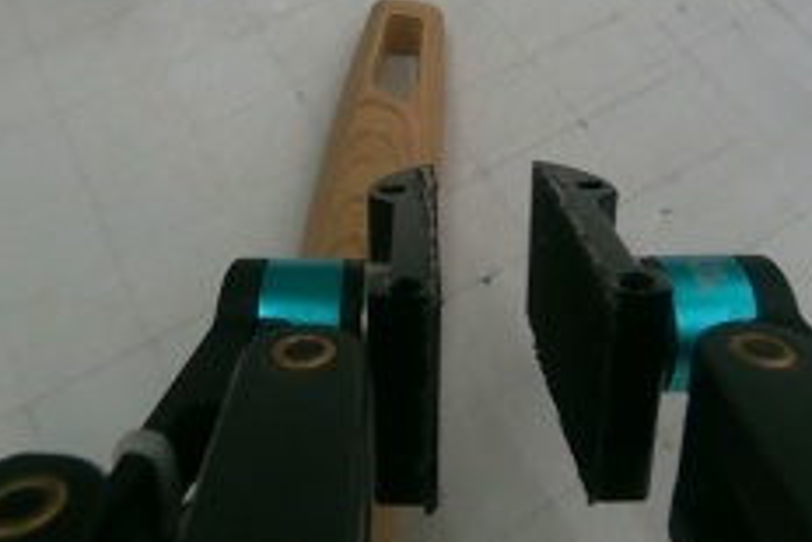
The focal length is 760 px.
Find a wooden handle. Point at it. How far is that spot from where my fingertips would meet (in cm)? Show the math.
Where the fingertips would meet: pixel (465, 246), depth ≈ 11.2 cm
Wooden handle: pixel (386, 117), depth ≈ 14.3 cm
Forward = object depth - fingertip depth = 14.3 - 11.2 = 3.1 cm
Right of the fingertips ≈ -1.2 cm
Down from the fingertips ≈ -2.2 cm
Total distance = √(forward² + right² + down²) = √(3.1² + (-1.2)² + (-2.2)²) = 4.0 cm
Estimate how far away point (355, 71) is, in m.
0.153
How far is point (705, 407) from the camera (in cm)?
6.7
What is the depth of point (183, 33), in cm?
17.3
